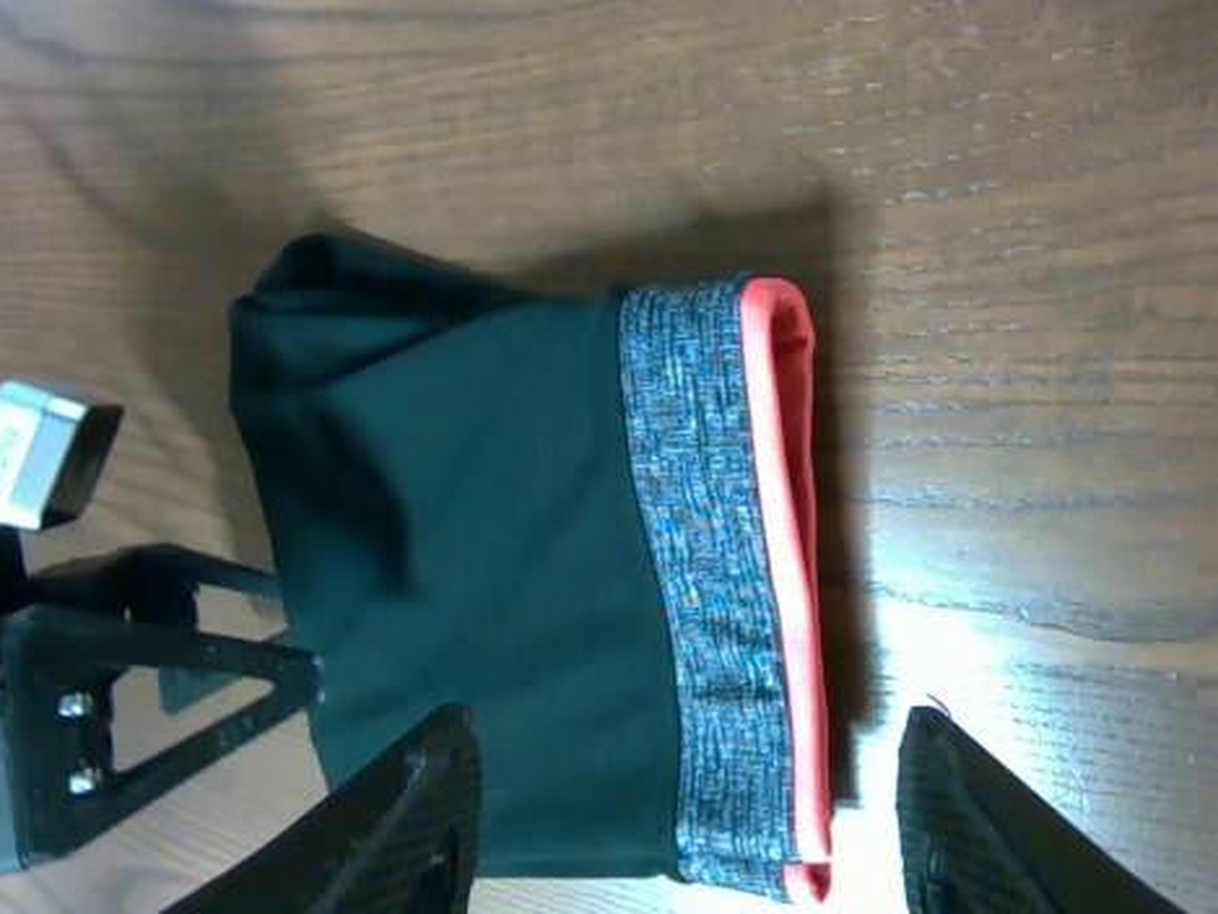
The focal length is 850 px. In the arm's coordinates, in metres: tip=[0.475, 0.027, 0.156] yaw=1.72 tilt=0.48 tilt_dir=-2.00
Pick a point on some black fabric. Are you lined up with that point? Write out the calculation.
Black fabric: pixel (424, 380)
Spot straight below the gripper: (920, 494)
Error right in the image ≈ -0.152 m
Error up in the image ≈ 0.029 m
Image right, in the arm's axes = (cos(yaw), sin(yaw)) = (cos(1.72), sin(1.72)) = (-0.149, 0.989)
Image up, in the arm's axes = (-sin(yaw), cos(yaw)) = (-0.989, -0.149)
Move = error right × image right + error up × image up = -0.152 × (-0.149, 0.989) + 0.029 × (-0.989, -0.149) = (-0.006, -0.155) m
Goal = tip + move = (0.475, 0.027) + (-0.006, -0.155) = (0.469, -0.128) m
Distance to move = √((-0.006)² + (-0.155)²) = 0.155 m
Lined up (within 0.02 m)? 0.155 ≥ 0.02, so no
